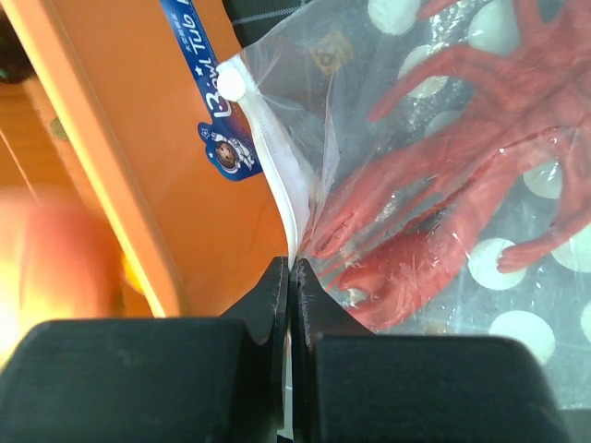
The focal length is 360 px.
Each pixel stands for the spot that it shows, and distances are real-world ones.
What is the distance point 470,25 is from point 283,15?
0.12 meters

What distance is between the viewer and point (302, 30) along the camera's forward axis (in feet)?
0.68

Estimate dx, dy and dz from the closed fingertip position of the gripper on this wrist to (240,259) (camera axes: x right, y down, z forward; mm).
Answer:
(-24, 0, 20)

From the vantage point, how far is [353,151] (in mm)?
214

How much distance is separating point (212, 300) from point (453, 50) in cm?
18.1

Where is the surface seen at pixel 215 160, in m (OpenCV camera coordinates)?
(-0.039, -0.029, 0.175)

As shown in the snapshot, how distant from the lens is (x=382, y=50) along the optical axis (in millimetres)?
205

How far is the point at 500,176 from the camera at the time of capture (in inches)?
7.76

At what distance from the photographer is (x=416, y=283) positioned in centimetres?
20.8

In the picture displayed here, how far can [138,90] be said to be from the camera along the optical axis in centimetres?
14.6

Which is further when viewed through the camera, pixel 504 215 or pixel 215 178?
pixel 504 215

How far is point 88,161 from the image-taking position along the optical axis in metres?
0.12

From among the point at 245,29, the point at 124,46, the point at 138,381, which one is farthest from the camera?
the point at 245,29

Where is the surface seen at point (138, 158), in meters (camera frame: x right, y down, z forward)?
(-0.060, -0.024, 0.136)

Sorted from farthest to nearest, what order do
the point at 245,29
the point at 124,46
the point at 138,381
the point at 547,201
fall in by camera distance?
the point at 245,29, the point at 547,201, the point at 124,46, the point at 138,381

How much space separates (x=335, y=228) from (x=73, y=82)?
14.6 cm

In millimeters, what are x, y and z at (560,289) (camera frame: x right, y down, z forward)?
(142, 37, 194)

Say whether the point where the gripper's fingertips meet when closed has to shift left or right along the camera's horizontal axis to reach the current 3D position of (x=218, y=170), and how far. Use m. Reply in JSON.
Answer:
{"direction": "left", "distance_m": 0.035}

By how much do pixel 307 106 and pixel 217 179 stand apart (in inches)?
3.07

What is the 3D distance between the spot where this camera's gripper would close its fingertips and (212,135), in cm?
7.8

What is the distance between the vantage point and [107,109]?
0.13 meters

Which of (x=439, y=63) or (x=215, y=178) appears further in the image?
(x=439, y=63)

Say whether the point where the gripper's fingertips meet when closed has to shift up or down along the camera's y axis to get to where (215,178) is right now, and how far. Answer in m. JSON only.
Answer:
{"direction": "up", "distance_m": 0.038}

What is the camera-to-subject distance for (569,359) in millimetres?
196

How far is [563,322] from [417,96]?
0.484ft

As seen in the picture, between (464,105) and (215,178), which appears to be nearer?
(215,178)
